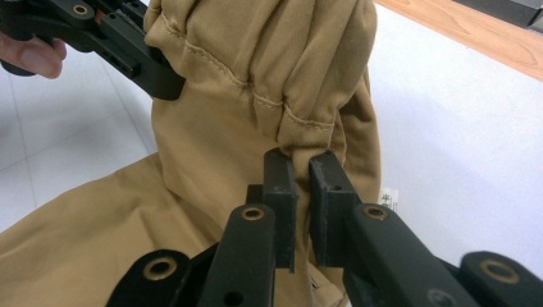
What's the camera depth reading for the small white tag at (388, 196) (cm)? Answer: 19.1 cm
Which one is farther, camera-wise: the point at (33, 31) or the point at (69, 219)? Answer: the point at (69, 219)
Tell me the distance from the viewpoint to the point at (255, 31). Answer in cm. Answer: 8.3 cm
What's the as-the-crow-flies distance from the small white tag at (388, 196) to the point at (279, 56) (cm)? Answer: 14.5 cm
Estimate the camera's range to the point at (383, 77). Answer in cm. Answer: 25.9 cm
If I'm looking through this camera, how far away is the point at (279, 56) (cm)? Answer: 8.4 cm
Tell me the distance from the viewpoint to the point at (297, 233). Answer in cm. Answer: 9.2 cm
